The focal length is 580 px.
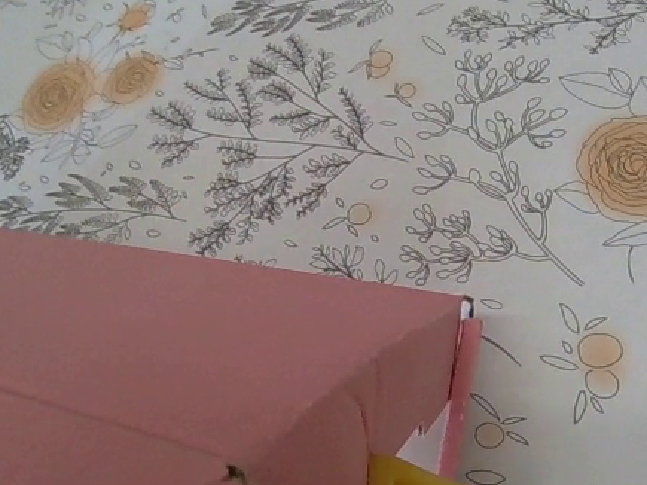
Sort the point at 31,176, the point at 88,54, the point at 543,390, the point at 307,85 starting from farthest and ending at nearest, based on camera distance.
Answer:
the point at 88,54 → the point at 31,176 → the point at 307,85 → the point at 543,390

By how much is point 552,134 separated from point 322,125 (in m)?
0.088

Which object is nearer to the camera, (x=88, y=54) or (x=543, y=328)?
(x=543, y=328)

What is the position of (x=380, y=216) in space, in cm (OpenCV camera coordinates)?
(2.1, -0.9, 21.2)

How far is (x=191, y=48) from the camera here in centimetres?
27.6

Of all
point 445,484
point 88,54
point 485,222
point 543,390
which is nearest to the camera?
point 445,484

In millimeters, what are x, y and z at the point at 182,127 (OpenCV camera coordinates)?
(-61, -50, 259)

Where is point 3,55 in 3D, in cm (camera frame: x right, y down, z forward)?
(-16.8, -9.8, 31.7)

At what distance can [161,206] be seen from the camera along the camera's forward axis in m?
0.246

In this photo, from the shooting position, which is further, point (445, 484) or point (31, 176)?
point (31, 176)

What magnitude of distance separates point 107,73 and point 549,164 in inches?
8.21

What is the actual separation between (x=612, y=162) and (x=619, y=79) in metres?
0.034

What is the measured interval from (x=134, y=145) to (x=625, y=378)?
21.5 cm

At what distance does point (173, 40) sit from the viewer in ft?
0.924

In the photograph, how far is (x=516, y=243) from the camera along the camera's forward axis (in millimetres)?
193

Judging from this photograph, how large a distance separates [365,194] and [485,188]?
0.144 ft

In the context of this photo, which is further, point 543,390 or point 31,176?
point 31,176

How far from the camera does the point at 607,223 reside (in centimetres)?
18.6

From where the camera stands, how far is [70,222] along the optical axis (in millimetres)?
257

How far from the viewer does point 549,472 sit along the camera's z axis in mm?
163

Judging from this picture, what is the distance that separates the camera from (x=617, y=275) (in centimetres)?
17.8

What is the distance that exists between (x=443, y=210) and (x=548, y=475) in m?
0.093

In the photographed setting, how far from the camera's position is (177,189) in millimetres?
246
